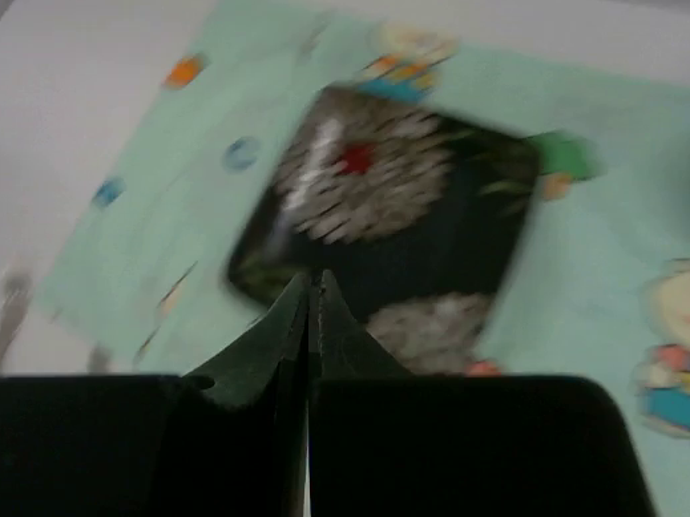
Question: How far to the left or right of where the gripper is pointing is the dark square flower plate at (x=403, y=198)?
a) left by 0.058 meters
b) right by 0.058 meters
Answer: b)

Question: If the gripper moves 0.26 meters in the direction it points, is it still short of the dark square flower plate, or not?
a) No
b) Yes
Answer: a)

